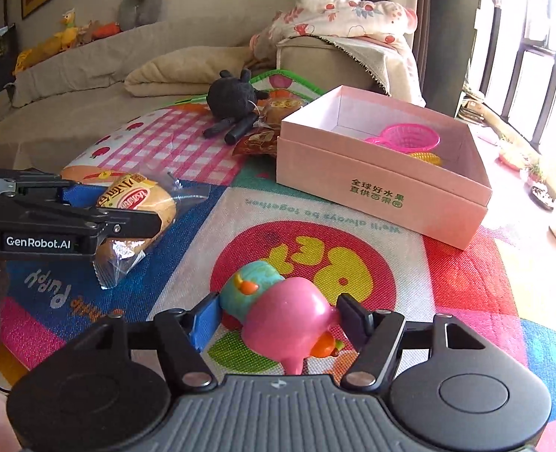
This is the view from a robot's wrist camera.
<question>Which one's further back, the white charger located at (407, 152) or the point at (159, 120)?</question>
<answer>I'd need a view that shows the white charger, and this one doesn't.</answer>
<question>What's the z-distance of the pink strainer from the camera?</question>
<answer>33.7 centimetres</answer>
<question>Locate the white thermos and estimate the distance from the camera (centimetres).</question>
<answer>I can't find the white thermos in this picture.</answer>
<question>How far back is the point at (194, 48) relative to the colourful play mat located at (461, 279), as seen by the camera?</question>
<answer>59.9 centimetres</answer>
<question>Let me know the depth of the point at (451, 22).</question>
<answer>64.2 centimetres</answer>
